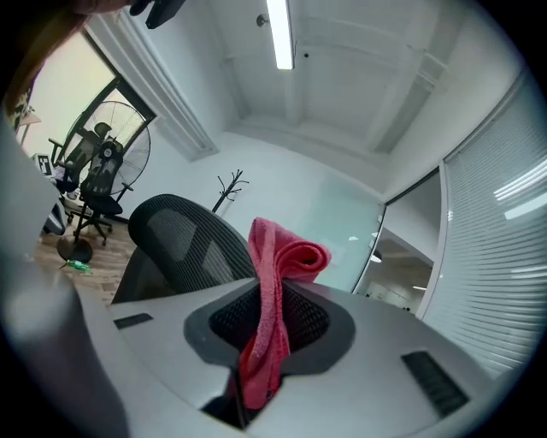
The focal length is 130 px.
- the point at (317, 233) depth from viewpoint: 1.47 m
- the point at (225, 195)/the headrest at (183, 239) farther from lens: The point at (225, 195)
- the point at (333, 122) depth value: 1.95 m
- deeper of the point at (168, 156) and the point at (359, 241): The point at (168, 156)
- depth at the point at (361, 114): 1.51 m
- the point at (307, 176) depth (from camera): 1.72 m
